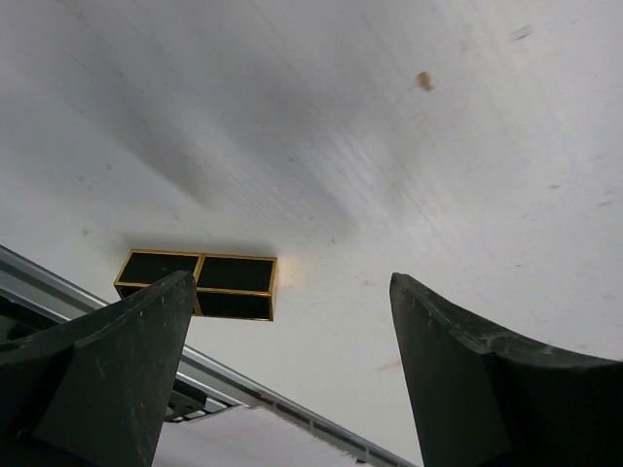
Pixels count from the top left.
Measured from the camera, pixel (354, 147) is 142 mm away.
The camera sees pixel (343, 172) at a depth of 151 mm.
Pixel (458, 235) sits 170 mm from the camera.
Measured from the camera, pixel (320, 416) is 331 mm away.
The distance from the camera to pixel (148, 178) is 160 mm.
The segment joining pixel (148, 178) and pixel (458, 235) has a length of 136 mm.
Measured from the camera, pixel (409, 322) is 123 mm away.
